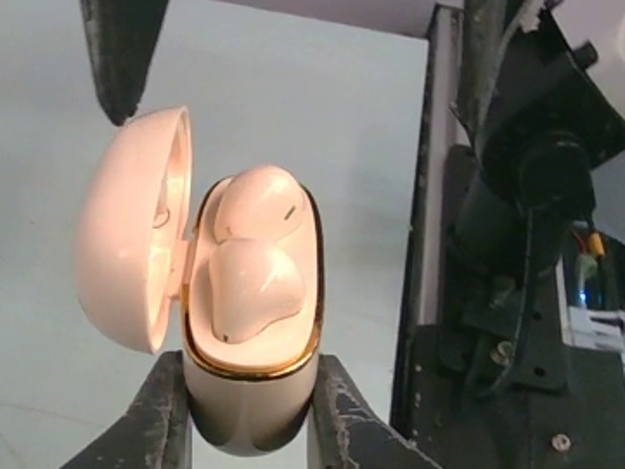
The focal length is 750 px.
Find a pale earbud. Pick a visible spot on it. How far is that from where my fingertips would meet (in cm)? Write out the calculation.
Where the fingertips would meet: pixel (259, 367), depth ≈ 14.9 cm
Pale earbud: pixel (258, 289), depth ≈ 11.0 cm
Forward = object depth - fingertip depth = 11.0 - 14.9 = -3.9 cm
Right of the fingertips ≈ 0.1 cm
Down from the fingertips ≈ -1.6 cm
Distance = sqrt(forward^2 + right^2 + down^2) = sqrt((-3.9)^2 + 0.1^2 + (-1.6)^2) = 4.2 cm
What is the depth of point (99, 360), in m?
0.40
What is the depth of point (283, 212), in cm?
12.1
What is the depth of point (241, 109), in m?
0.55
